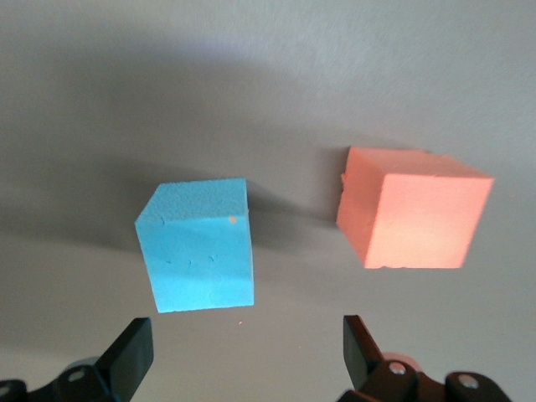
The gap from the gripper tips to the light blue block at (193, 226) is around 56 mm.
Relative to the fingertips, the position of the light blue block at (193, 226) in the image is higher.
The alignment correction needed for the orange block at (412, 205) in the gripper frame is 87 mm to the right and 57 mm up.
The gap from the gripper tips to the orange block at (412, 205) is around 105 mm.
